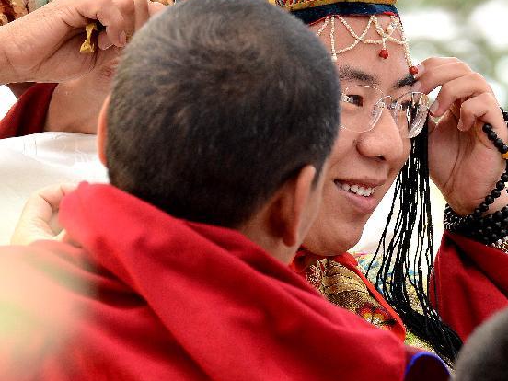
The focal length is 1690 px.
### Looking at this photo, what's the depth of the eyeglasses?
1.85 meters from the camera.

